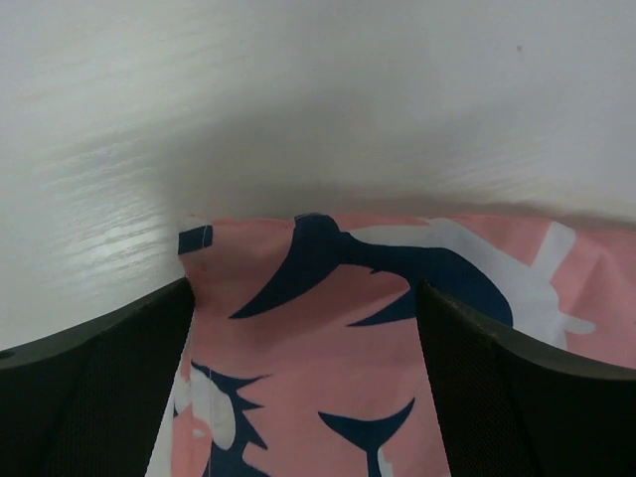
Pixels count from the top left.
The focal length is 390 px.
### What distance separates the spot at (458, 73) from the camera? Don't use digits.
Sixteen centimetres.

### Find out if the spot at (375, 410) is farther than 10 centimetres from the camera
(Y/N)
Y.

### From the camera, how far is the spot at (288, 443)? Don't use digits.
Sixteen centimetres.

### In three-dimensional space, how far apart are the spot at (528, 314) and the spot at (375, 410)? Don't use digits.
Eight centimetres.

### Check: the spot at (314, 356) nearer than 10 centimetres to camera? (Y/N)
N.

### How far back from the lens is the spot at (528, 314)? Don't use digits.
Seventeen centimetres.

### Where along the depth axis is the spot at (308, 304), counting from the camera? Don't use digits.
Fifteen centimetres.

